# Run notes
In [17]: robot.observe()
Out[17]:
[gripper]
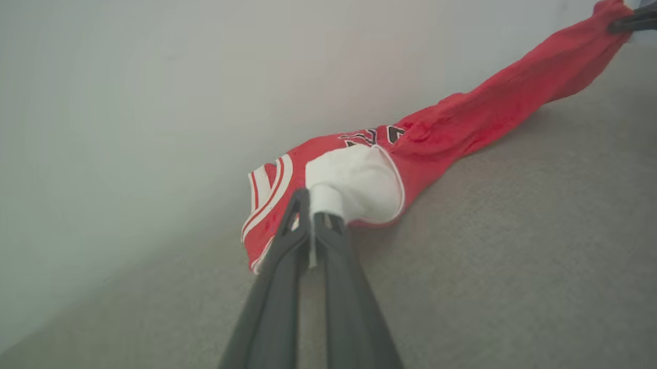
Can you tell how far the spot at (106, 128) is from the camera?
~32.6 cm
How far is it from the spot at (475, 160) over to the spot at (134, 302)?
~38.0 cm
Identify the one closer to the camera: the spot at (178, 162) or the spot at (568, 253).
the spot at (568, 253)
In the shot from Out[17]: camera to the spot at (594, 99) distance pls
~32.4 cm
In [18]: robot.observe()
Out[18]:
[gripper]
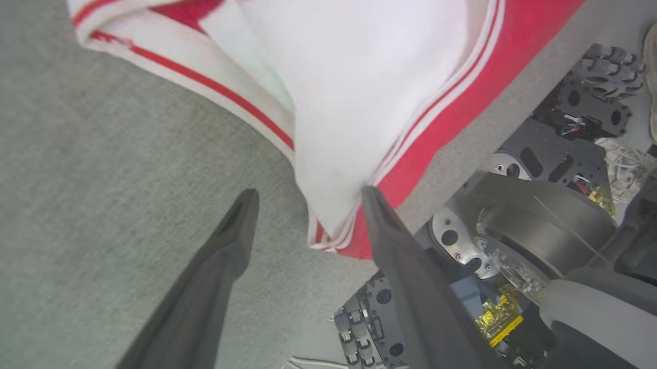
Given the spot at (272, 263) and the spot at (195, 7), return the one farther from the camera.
the spot at (272, 263)
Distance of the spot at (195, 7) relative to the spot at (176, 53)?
~2.0 cm
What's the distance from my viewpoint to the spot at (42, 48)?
~9.6 cm
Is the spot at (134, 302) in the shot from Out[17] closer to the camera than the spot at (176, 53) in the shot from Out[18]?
nope
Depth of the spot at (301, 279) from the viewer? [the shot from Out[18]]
~15.5 cm
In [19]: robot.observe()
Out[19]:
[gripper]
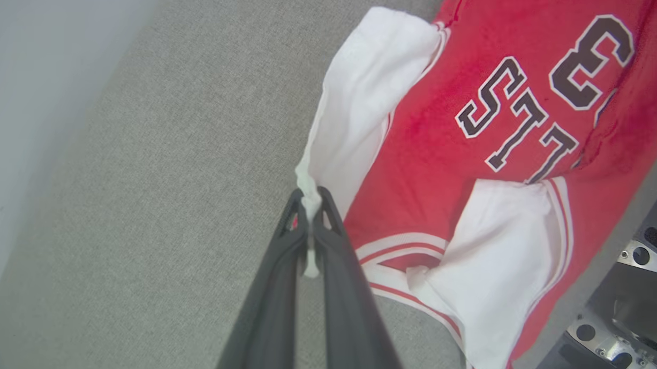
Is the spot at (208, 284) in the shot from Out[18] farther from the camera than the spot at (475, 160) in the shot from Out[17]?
nope
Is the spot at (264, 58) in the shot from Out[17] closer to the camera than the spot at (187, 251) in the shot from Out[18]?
nope
